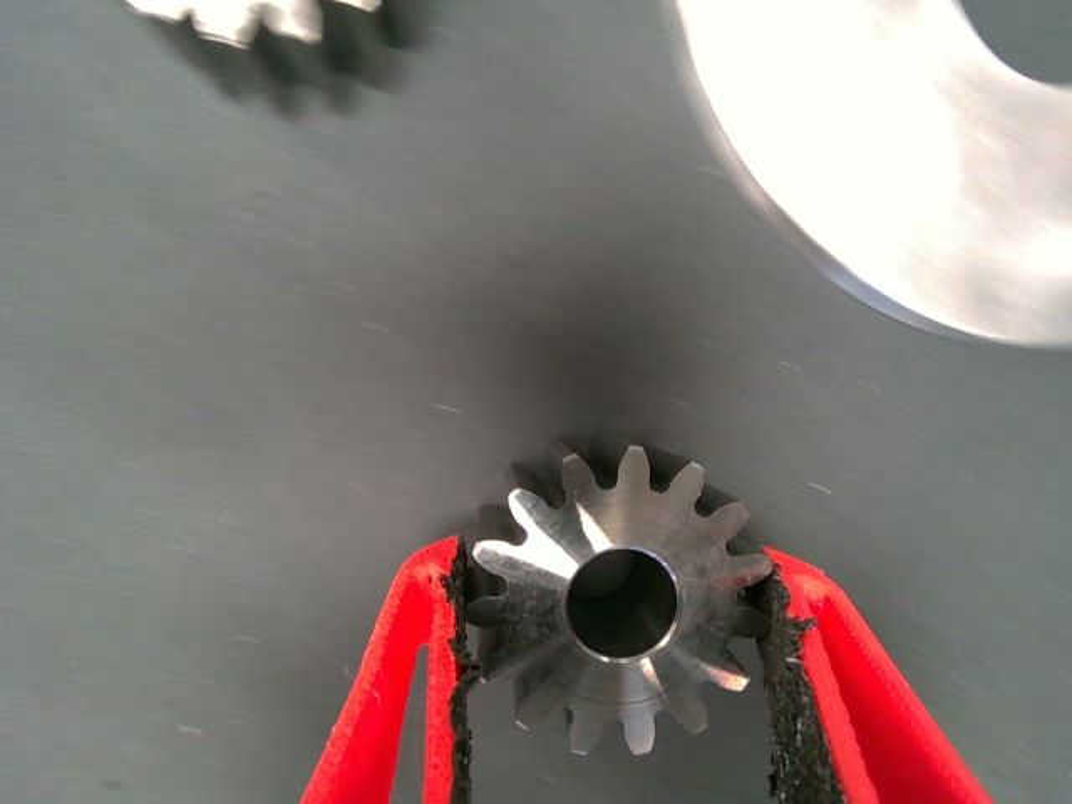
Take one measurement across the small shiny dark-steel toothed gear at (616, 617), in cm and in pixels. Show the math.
True size ~ 3.8 cm
Edges: (607, 723), (631, 448)
Size in pixels = sqrt((631 - 607)**2 + (723 - 448)**2) = 276 px
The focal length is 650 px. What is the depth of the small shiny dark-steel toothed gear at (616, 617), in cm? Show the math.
Distance = focal length * true size / size in pixels = 650 * 3.8 / 276 = 8.9 cm
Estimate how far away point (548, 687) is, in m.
0.088
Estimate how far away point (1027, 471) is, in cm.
12.0
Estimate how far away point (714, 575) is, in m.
0.090
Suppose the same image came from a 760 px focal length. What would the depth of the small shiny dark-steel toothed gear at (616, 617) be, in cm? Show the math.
Distance = focal length * true size / size in pixels = 760 * 3.8 / 276 = 10.5 cm
